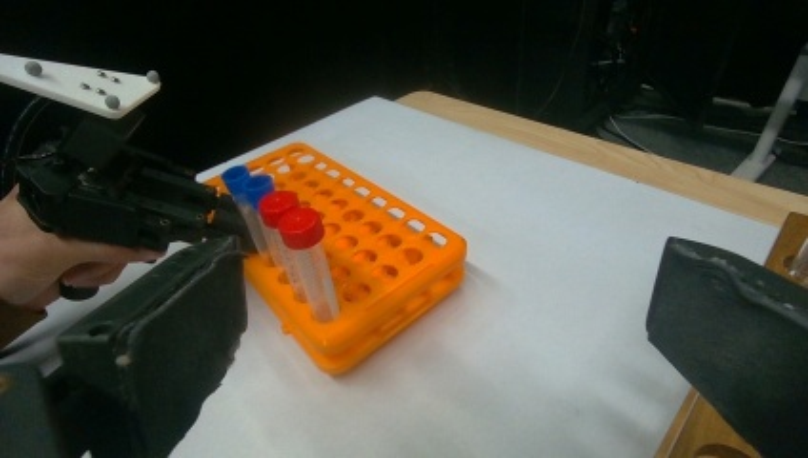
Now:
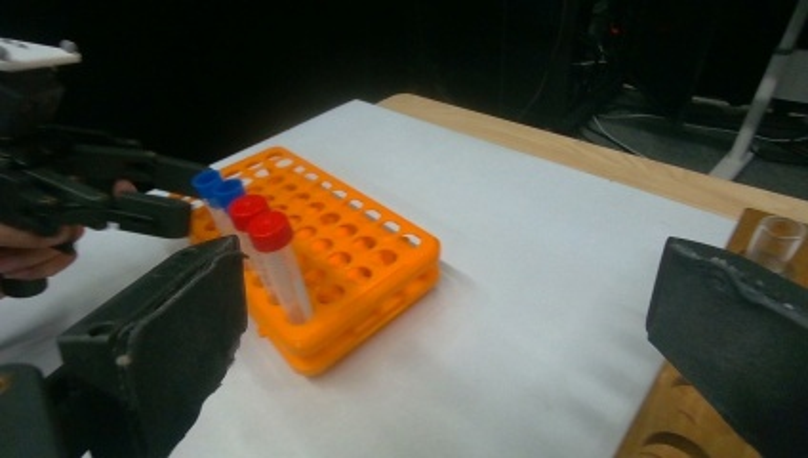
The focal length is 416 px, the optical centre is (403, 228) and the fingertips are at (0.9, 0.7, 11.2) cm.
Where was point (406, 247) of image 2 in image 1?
[432, 246]
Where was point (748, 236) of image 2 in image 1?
[796, 242]
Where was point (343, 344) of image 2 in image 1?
[369, 343]
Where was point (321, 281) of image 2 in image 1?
[346, 279]
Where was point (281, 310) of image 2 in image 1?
[307, 307]
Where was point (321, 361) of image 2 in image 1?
[346, 360]
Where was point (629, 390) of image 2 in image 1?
[662, 397]
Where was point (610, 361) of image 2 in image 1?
[640, 367]
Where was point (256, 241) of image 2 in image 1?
[286, 237]
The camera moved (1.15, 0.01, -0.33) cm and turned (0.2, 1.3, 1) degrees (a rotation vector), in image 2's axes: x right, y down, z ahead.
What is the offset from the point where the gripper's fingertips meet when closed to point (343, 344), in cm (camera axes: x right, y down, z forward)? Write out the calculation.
In image 1: (369, 343)
Lens distortion: small
Corrected for the turn = (369, 343) rotated by (-0.2, -1.3, -1) degrees = (361, 345)
Shift in x = 361 − 343 = 18 px
Pixels from centre = 361 − 403 = -42 px
Depth = (focal length × move right − pixels from centre × move ahead) ÷ shift = (416 × 1.15 − (-42) × (-0.33)) ÷ 18 = (478.4 − 13.86) ÷ 18 = 464.54 ÷ 18 = 25.8 cm
Right of the camera = (x − centre x) × depth ÷ focal length = (343 − 403) × 25.8 ÷ 416 = -3.7 cm
Down from the camera = (y − centre y) × depth ÷ focal length = (344 − 228) × 25.8 ÷ 416 = 7.2 cm
From the fingertips = (right, down, depth) − fingertips = (-3.7, 7.2, 25.8) − (0.9, 0.7, 11.2) = (-4.6, 6.5, 14.6) cm
Between the fingers? no
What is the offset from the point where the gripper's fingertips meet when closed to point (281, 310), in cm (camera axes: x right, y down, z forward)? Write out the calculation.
In image 1: (307, 307)
Lens distortion: small
Corrected for the turn = (307, 307) rotated by (-0.2, -1.3, -1) degrees = (298, 311)
Shift in x = 298 − 281 = 17 px
Pixels from centre = 298 − 403 = -105 px
Depth = (focal length × move right − pixels from centre × move ahead) ÷ shift = (416 × 1.15 − (-105) × (-0.33)) ÷ 17 = (478.4 − 34.65) ÷ 17 = 443.75 ÷ 17 = 26.1 cm
Right of the camera = (x − centre x) × depth ÷ focal length = (281 − 403) × 26.1 ÷ 416 = -7.7 cm
Down from the camera = (y − centre y) × depth ÷ focal length = (310 − 228) × 26.1 ÷ 416 = 5.1 cm
From the fingertips = (right, down, depth) − fingertips = (-7.7, 5.1, 26.1) − (0.9, 0.7, 11.2) = (-8.6, 4.4, 14.9) cm
Between the fingers? no
